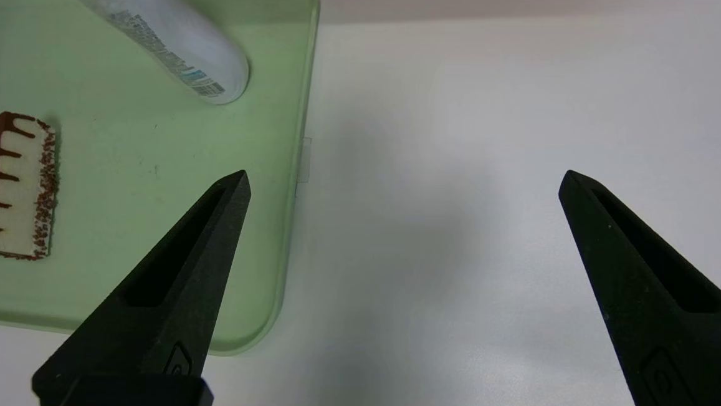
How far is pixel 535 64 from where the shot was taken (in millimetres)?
251

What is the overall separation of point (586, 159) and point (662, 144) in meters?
0.042

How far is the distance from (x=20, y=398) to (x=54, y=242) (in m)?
0.104

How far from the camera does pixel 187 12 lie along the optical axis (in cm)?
21.9

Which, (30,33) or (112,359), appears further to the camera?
(30,33)

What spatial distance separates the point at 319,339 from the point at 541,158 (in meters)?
0.170

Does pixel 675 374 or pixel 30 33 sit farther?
pixel 30 33

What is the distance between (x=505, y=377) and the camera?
0.710 feet

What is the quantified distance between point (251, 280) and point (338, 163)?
0.304 ft

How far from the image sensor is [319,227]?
25.5cm

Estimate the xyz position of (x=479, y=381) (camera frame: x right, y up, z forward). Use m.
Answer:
(0.065, -0.097, 0.218)

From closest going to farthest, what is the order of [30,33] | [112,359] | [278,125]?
[112,359], [278,125], [30,33]

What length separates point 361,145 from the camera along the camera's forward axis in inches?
10.31

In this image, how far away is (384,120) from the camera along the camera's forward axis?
26.2 cm

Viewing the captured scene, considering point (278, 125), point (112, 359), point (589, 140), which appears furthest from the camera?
point (278, 125)

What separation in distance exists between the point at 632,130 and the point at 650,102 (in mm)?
21

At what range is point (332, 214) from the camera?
25.5 cm

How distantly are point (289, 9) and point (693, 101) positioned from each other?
26.5 cm

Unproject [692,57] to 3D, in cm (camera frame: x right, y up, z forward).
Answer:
(19.7, 8.6, 23.3)

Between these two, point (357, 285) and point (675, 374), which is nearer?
point (675, 374)

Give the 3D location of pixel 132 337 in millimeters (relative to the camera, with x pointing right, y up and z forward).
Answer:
(-37, -22, 67)

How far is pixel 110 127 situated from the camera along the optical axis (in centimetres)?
30.1

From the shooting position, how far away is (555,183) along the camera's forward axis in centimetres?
23.3
